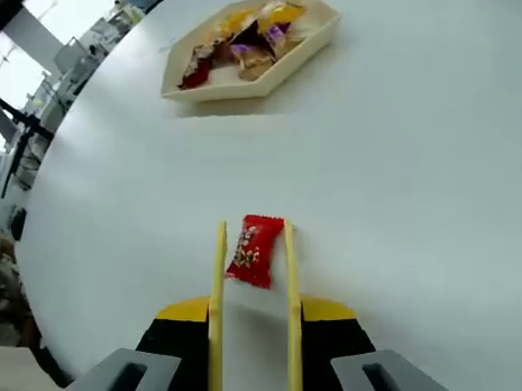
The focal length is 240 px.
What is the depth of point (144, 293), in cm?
16.5
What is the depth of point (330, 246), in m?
0.129
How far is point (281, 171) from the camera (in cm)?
16.2
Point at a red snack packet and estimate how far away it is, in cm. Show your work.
Location: (249, 265)
Opposite edges: (247, 282), (262, 216)
Apparent size = √((262 - 247)² + (282 - 216)²) = 68 px
True size ≈ 4.1 cm
Depth = focal length · true size / apparent size = 240 · 4.1 / 68 = 14.5 cm
